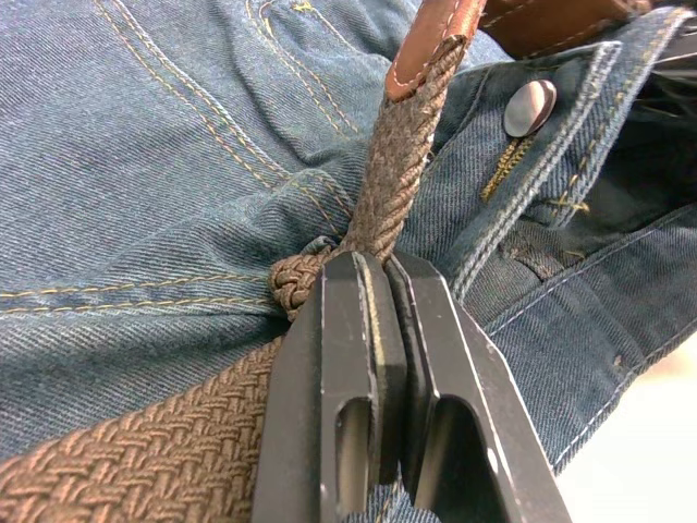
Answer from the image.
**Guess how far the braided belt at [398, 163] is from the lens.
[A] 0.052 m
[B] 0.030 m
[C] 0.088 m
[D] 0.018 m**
[C]

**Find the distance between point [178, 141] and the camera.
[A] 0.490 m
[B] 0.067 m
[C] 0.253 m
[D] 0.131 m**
[D]

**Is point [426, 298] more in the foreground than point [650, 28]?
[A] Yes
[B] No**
[A]

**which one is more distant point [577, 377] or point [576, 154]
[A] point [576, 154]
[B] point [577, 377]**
[B]

